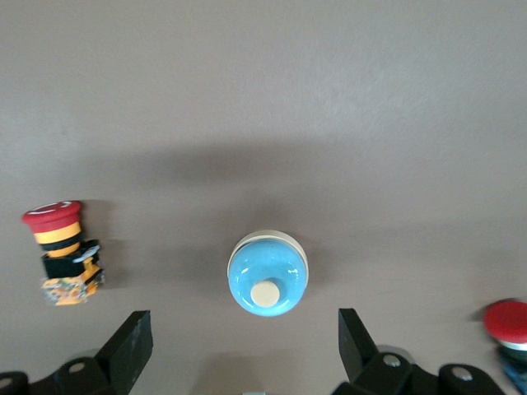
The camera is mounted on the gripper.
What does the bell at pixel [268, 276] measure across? 5.9 centimetres.
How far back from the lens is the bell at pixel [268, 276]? 22.1 centimetres.
